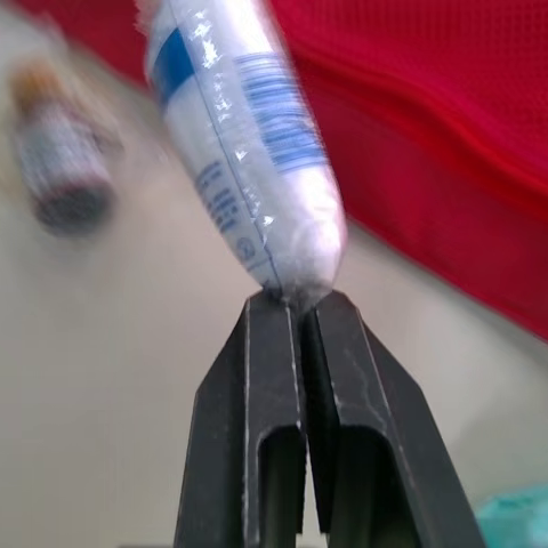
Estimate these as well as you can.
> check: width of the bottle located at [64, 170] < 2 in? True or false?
True.
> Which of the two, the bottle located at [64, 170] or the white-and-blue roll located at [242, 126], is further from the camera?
bottle
